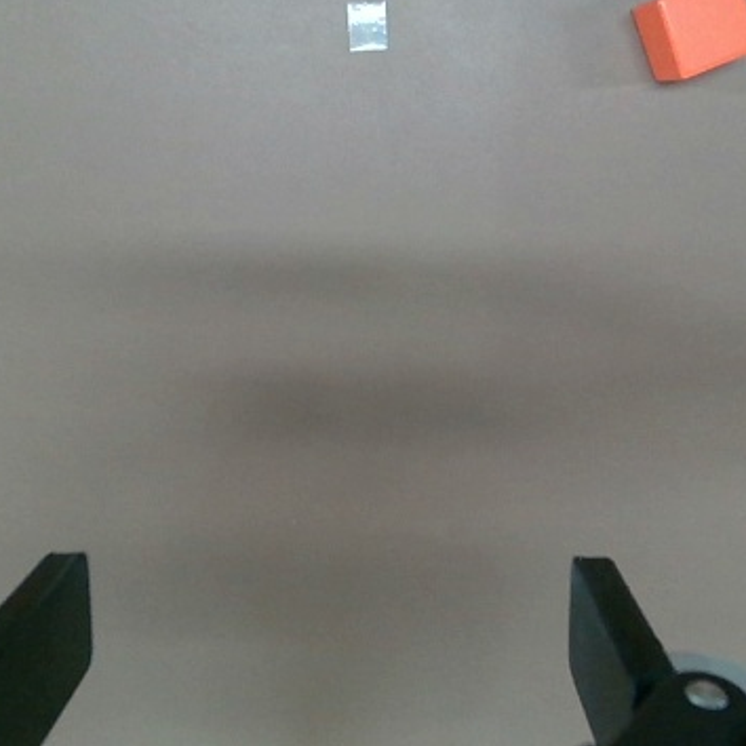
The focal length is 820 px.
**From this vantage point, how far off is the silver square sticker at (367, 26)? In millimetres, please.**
516 mm

